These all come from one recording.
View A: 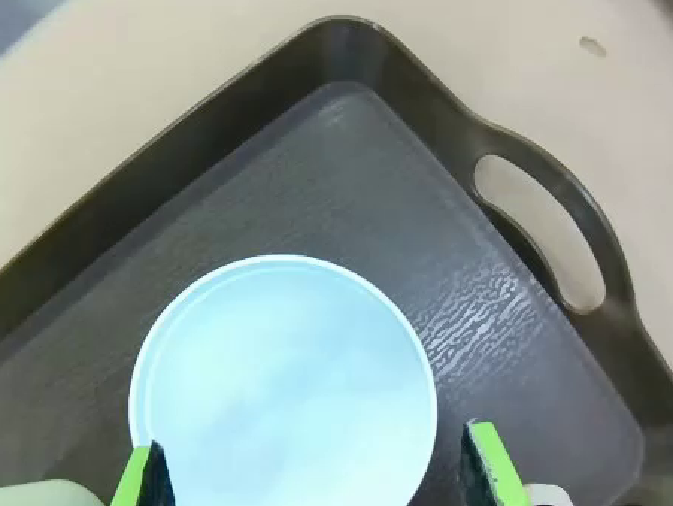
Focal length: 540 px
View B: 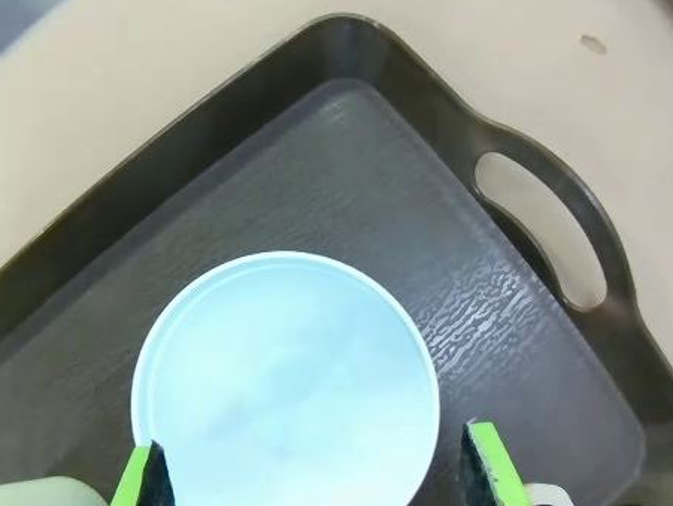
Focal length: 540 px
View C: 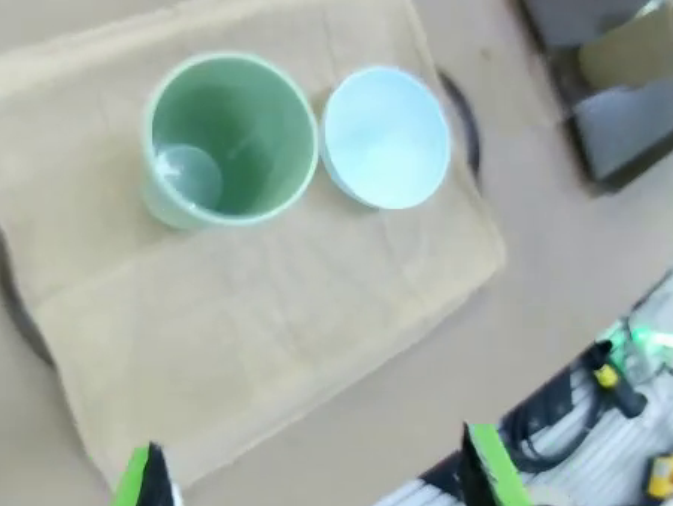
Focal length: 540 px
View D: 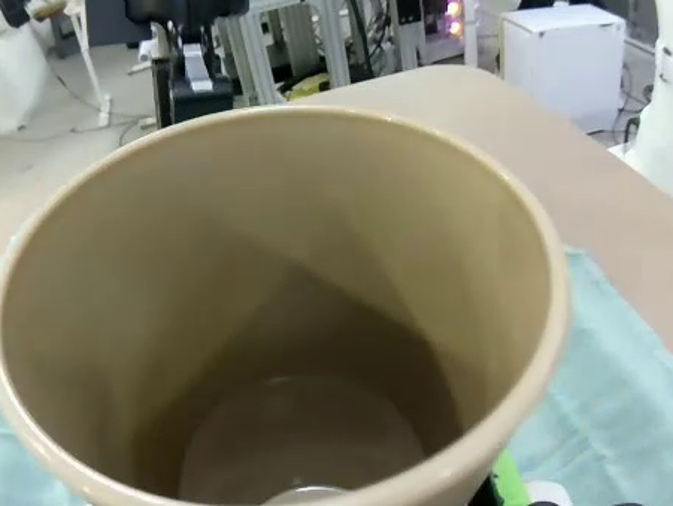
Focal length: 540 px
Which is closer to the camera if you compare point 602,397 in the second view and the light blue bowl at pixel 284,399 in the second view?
The light blue bowl at pixel 284,399 in the second view
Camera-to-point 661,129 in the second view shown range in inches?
Approximately 9.9 in
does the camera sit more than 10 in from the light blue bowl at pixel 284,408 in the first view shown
No
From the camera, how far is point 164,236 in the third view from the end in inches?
Approximately 10.2 in
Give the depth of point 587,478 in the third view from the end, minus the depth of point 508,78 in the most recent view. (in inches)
-71.0 in
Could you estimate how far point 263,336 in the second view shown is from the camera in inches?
Approximately 7.6 in
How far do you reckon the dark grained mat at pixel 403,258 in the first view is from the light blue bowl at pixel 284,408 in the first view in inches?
Approximately 3.7 in
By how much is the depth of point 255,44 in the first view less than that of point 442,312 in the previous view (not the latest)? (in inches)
7.8 in
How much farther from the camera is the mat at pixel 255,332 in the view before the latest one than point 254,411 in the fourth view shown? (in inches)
10.3 in
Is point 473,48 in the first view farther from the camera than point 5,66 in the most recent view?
No
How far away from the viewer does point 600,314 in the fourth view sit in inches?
Approximately 10.6 in
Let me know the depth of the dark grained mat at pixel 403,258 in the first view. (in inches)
Approximately 9.7 in
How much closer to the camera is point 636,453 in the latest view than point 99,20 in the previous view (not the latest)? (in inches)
7.1 in
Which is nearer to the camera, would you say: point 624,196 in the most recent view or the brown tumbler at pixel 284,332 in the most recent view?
The brown tumbler at pixel 284,332 in the most recent view
